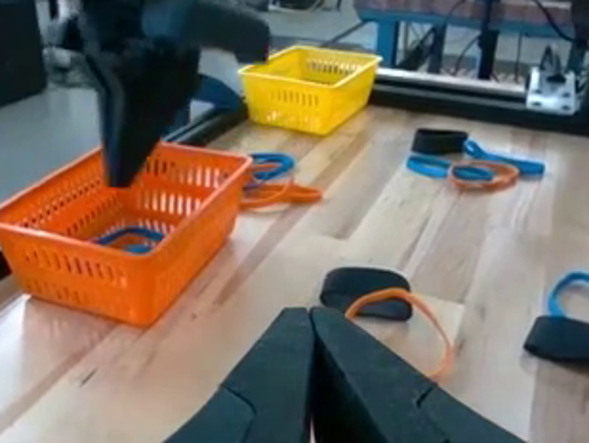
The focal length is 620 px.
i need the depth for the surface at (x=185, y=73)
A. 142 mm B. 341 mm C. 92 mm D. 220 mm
B

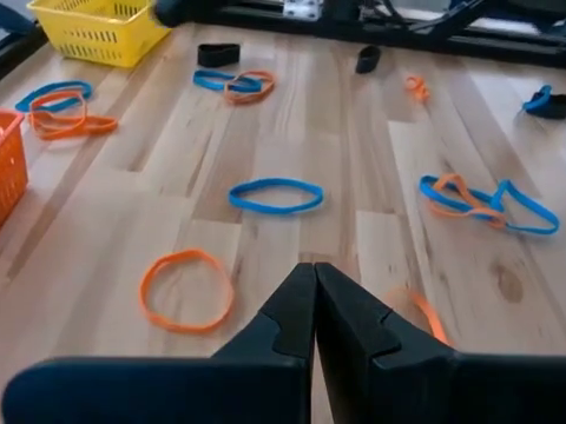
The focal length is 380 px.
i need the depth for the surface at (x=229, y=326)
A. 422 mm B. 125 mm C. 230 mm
C

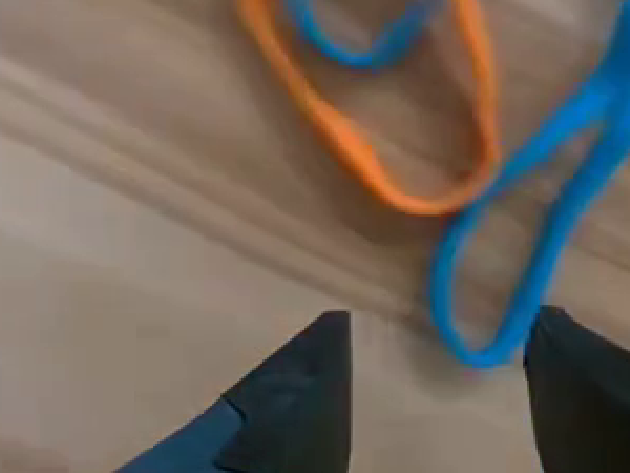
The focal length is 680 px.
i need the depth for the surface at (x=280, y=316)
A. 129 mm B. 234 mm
A

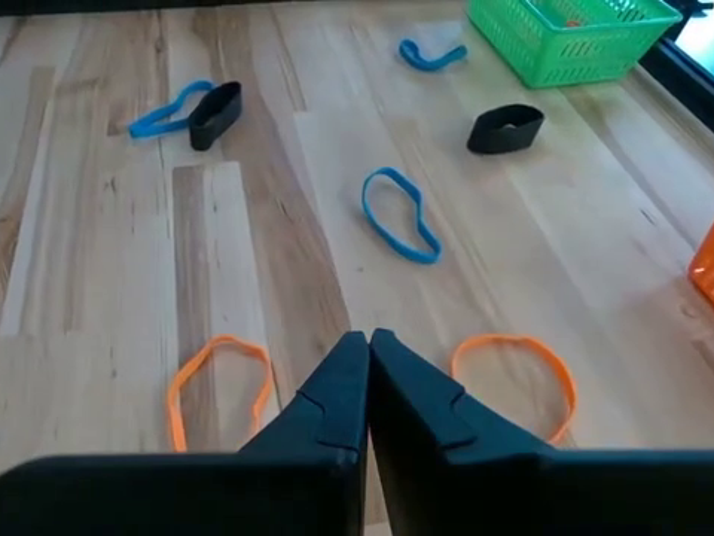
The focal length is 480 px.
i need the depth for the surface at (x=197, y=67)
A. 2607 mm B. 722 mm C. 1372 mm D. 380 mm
D

